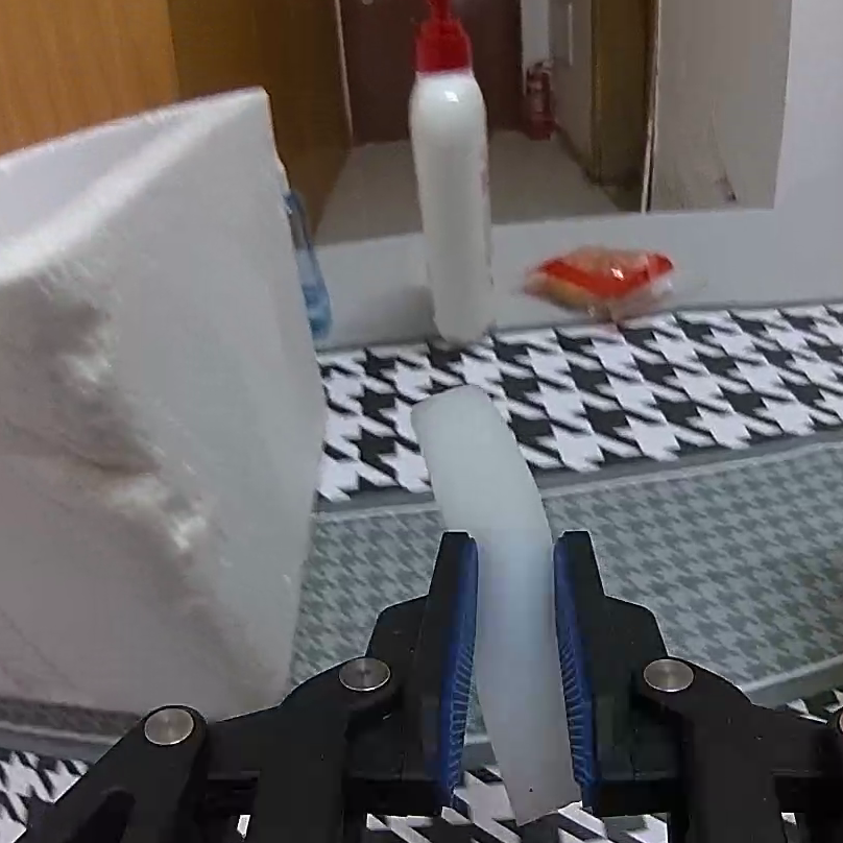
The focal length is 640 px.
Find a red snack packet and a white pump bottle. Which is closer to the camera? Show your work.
Red snack packet: at (603, 275), depth ≈ 37.3 cm
White pump bottle: at (452, 202), depth ≈ 30.9 cm
Depths: 30.9 < 37.3
Closer to the camera: white pump bottle
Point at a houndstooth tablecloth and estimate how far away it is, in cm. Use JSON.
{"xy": [718, 568], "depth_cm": 22.5}
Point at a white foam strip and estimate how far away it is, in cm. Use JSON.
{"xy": [483, 484], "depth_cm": 14.5}
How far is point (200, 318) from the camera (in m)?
0.153
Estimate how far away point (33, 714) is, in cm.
16.7
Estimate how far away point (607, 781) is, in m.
0.065
